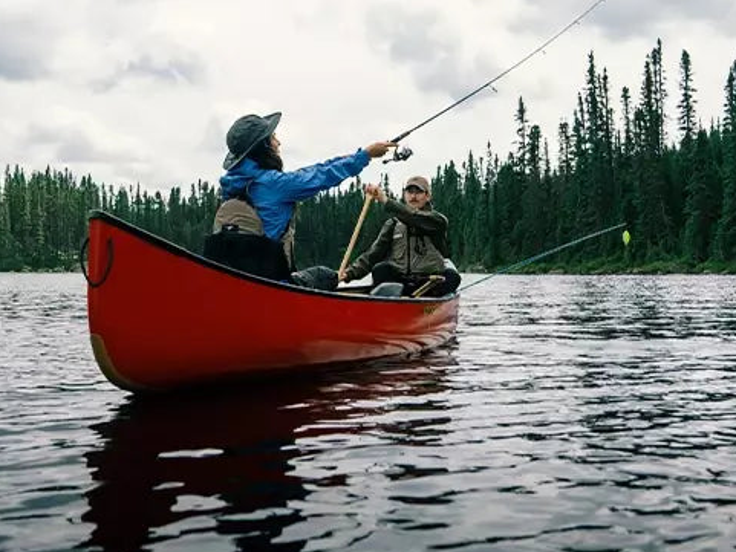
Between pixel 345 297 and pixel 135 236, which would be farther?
pixel 345 297

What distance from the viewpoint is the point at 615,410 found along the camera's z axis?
29.2 ft

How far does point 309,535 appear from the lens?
479 centimetres

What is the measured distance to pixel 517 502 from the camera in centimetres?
555

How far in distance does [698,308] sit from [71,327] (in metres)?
17.8

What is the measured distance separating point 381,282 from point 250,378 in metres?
5.47

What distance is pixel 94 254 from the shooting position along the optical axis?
8.32 metres

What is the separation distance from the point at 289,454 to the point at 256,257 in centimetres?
357

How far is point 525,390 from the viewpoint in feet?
33.8

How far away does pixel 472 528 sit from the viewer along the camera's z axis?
500 centimetres

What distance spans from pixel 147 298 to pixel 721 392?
6149 mm

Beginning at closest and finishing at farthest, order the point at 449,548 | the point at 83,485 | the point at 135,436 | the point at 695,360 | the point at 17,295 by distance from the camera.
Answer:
the point at 449,548
the point at 83,485
the point at 135,436
the point at 695,360
the point at 17,295

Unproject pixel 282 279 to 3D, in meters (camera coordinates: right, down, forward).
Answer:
(-0.98, 0.03, 10.39)

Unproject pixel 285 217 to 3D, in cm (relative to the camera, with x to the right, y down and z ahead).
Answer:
(-94, -66, 1031)

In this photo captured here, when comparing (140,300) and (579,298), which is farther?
(579,298)

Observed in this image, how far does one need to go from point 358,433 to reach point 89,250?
298cm

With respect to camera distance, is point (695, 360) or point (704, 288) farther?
point (704, 288)

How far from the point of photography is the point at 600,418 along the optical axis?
8448 mm

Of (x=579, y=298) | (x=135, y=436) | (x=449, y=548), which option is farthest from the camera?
(x=579, y=298)

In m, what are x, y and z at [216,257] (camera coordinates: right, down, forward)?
(-1.66, -0.20, 9.92)

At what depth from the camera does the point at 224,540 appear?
470cm

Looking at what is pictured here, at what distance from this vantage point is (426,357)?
1406 centimetres

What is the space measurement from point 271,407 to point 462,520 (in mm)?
4039
